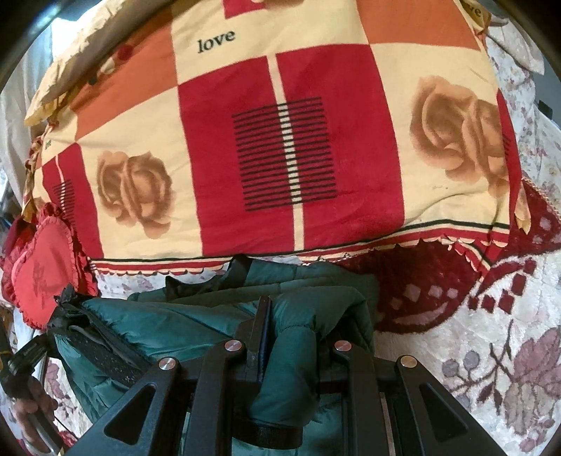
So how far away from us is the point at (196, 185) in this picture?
roughly 27.6 cm
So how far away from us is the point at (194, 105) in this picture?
roughly 22.7 cm
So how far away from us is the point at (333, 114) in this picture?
roughly 22.0 cm
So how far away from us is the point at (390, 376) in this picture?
roughly 6.5 cm
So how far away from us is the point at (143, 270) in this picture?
roughly 34.5 cm
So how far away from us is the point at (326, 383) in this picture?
roughly 6.9 cm
